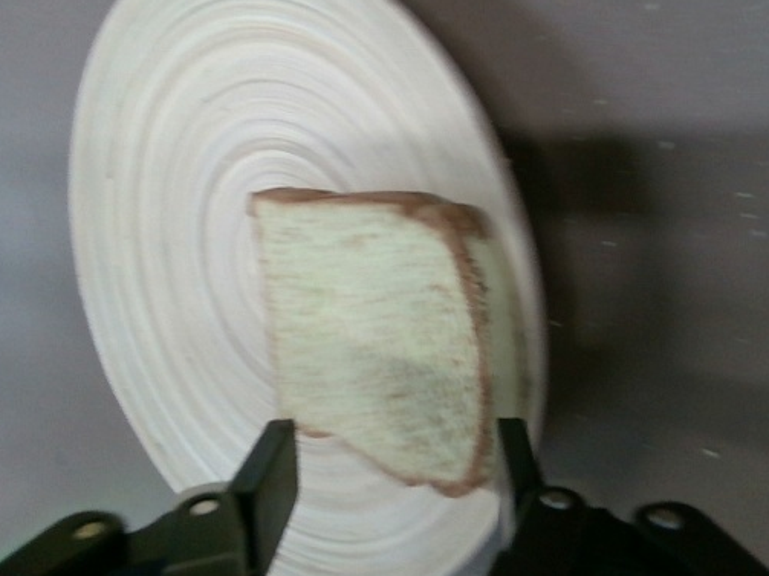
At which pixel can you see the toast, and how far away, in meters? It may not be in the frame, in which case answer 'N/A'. (376, 338), 0.227m
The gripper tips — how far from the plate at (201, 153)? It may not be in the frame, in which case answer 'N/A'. roughly 0.206m
